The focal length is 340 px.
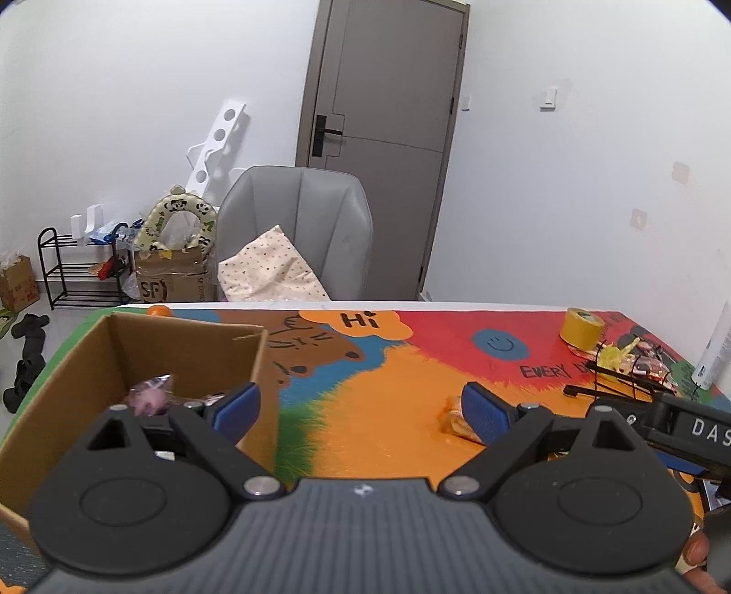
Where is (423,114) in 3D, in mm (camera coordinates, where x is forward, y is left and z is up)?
(1696, -345, 1086)

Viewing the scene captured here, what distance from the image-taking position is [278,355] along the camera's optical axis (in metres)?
0.398

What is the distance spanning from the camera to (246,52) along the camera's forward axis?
4.400 feet

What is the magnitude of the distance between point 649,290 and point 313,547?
39.37 inches

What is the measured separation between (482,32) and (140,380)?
2077mm

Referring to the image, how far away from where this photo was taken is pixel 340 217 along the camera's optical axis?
98.8 centimetres

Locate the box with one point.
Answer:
(69, 389)

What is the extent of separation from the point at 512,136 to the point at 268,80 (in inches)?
48.82

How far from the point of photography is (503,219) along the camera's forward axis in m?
1.361

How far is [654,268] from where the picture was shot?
0.653 m

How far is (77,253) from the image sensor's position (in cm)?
155.7

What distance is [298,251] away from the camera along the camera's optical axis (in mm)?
1031

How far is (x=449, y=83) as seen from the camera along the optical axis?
5.344 feet

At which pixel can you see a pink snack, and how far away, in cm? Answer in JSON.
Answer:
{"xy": [149, 396], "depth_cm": 22.8}

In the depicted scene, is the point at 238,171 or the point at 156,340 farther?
the point at 238,171

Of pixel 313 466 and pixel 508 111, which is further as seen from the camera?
pixel 508 111

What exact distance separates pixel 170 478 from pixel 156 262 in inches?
66.69

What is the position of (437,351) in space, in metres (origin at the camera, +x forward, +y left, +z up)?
(0.456, -0.102, -0.062)

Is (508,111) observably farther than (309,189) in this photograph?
Yes
